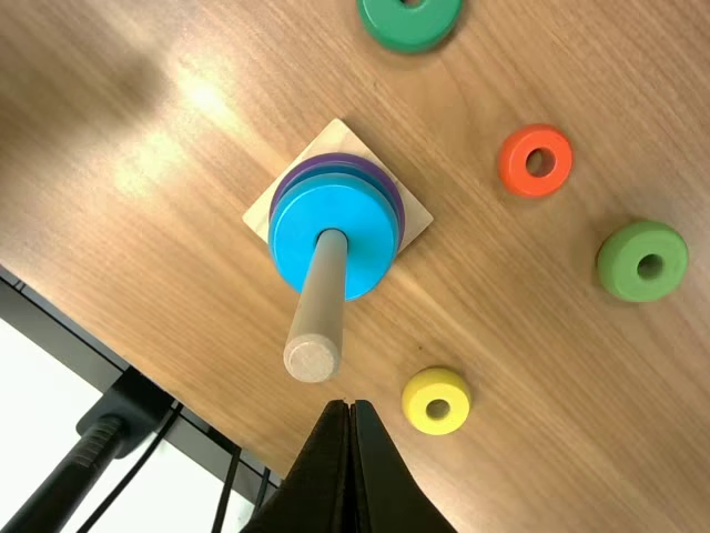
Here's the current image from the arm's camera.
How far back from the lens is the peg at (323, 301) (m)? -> 0.124 metres
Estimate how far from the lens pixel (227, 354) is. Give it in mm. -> 310 millimetres
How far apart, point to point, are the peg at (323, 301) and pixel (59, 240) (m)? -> 0.246 metres
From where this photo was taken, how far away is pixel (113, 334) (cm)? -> 30.5 centimetres
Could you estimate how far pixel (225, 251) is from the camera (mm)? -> 286 millimetres
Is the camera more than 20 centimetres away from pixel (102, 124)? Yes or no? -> yes
